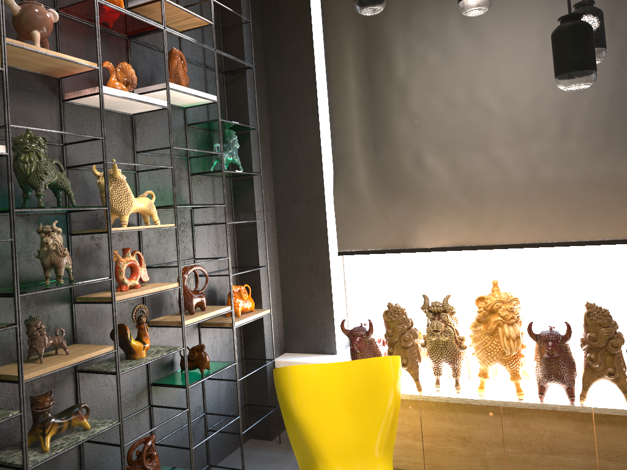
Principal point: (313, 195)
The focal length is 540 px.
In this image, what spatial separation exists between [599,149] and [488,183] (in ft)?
2.25

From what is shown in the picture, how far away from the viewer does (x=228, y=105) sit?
410 cm

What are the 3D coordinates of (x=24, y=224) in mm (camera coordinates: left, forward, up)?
(1319, 2470, -130)

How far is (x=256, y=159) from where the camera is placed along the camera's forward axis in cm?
408

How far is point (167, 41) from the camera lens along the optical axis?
138 inches

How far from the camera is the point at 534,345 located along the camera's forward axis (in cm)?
375

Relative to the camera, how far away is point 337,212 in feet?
13.3

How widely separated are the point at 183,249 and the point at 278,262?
3.15 ft

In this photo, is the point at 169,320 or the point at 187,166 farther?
the point at 187,166

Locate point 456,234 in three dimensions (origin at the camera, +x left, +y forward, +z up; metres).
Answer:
(-0.97, 3.69, -0.26)

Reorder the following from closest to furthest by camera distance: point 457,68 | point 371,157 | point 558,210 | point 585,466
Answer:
1. point 585,466
2. point 558,210
3. point 457,68
4. point 371,157

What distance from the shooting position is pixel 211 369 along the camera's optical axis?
330 centimetres

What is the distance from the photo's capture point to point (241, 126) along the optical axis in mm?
3855

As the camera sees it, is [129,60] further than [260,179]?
No

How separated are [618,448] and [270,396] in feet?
7.34

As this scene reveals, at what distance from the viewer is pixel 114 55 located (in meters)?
3.07

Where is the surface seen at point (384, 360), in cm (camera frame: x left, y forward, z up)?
(-35, 267, -81)

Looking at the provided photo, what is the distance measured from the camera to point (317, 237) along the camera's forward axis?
13.5ft

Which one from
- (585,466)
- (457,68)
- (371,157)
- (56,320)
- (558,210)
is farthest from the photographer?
(371,157)

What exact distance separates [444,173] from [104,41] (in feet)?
7.51

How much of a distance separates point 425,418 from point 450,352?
0.43 m

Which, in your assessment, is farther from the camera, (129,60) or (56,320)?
(129,60)

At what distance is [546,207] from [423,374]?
1335 mm
